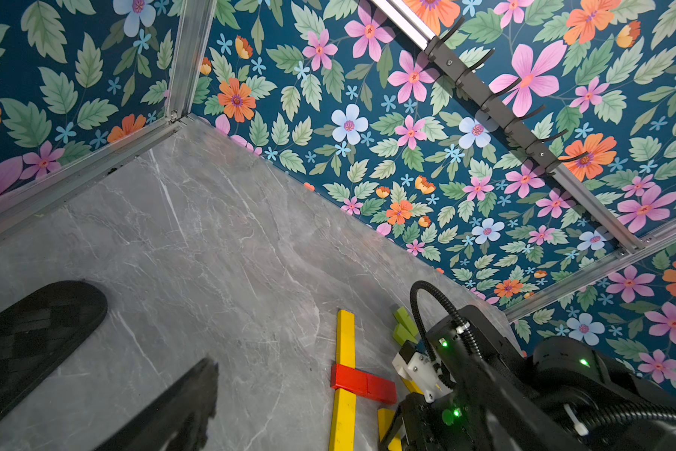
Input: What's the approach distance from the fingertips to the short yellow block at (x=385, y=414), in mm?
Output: roughly 163 mm
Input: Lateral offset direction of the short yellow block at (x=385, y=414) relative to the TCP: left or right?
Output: right
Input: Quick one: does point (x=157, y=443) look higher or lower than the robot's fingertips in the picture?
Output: lower
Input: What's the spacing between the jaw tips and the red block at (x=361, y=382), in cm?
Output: roughly 34.6 cm
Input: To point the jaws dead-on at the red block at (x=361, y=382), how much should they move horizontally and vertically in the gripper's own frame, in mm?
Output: right: 24 mm / down: 290 mm
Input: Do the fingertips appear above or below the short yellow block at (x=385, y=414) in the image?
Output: above
